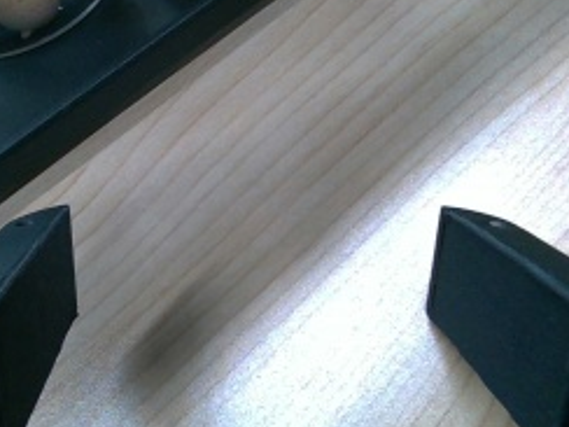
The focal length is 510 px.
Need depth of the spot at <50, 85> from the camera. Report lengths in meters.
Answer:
0.233 m
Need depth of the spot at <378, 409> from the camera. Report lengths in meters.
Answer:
0.153 m
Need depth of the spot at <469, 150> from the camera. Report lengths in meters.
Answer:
0.197 m
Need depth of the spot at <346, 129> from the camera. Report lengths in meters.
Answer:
0.210 m
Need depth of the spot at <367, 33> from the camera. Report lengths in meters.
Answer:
0.237 m
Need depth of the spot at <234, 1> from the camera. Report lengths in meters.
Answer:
0.241 m
